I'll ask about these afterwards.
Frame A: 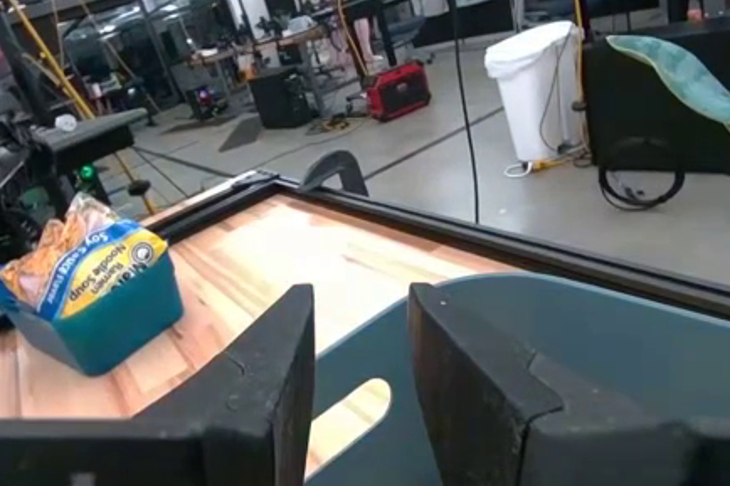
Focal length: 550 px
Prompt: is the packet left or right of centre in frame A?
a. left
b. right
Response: a

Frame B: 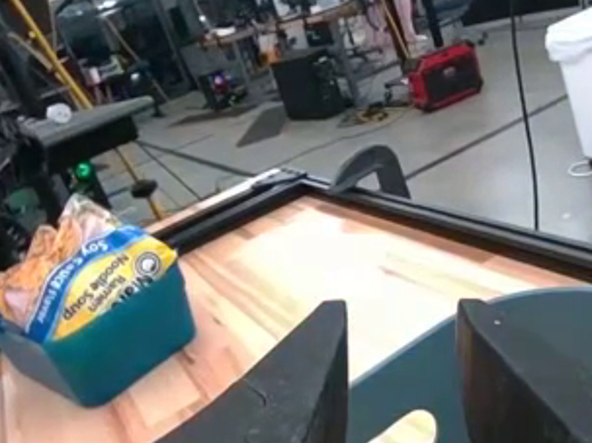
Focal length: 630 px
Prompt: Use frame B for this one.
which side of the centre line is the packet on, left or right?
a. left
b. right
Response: a

